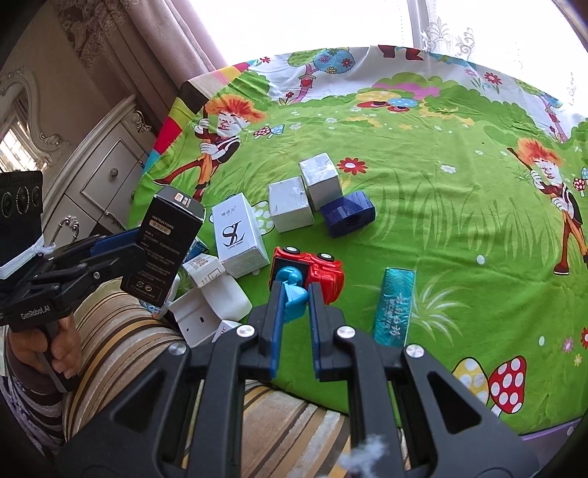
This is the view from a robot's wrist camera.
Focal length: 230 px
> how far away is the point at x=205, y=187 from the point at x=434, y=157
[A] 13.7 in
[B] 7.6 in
A
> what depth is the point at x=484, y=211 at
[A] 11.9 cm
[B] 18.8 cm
B
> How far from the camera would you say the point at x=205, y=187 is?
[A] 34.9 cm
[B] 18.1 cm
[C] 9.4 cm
A
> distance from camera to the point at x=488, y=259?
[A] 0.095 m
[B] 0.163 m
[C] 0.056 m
B
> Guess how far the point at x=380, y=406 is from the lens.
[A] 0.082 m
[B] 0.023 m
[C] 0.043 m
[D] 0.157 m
C
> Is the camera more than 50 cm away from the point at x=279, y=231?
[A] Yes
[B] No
B
